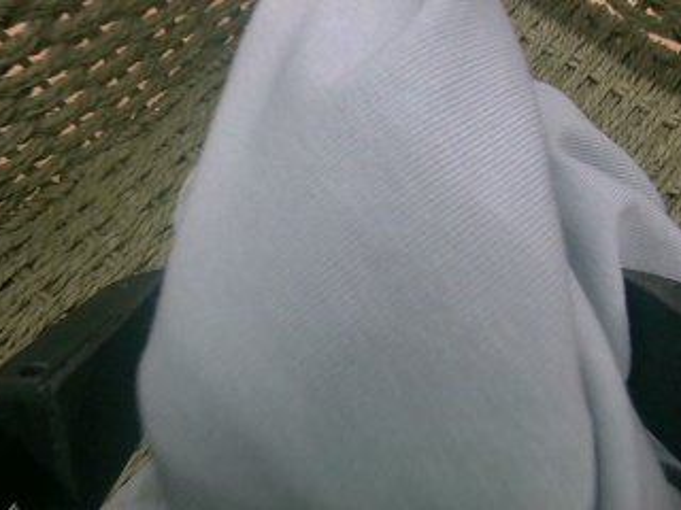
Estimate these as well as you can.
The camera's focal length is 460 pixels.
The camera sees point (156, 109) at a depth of 18.3 centimeters.
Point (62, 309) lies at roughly 15.5 centimeters from the camera.
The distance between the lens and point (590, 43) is 19.0 centimeters.
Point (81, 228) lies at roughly 16.5 centimeters from the camera.
